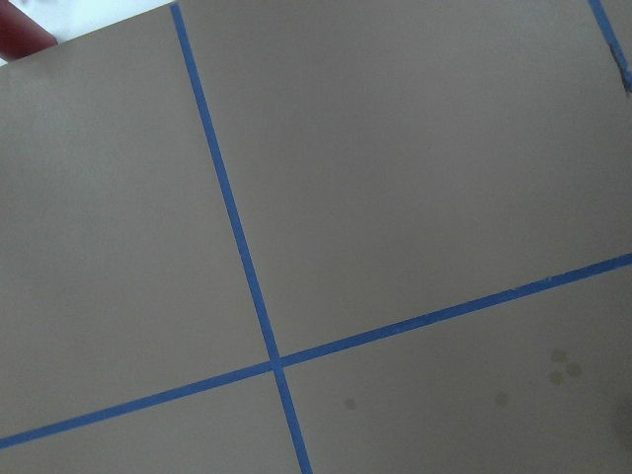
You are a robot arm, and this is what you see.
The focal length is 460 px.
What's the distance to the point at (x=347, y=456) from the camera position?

43.0 cm

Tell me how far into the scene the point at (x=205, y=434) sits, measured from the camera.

44.6 cm

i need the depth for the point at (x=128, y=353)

46.2 cm

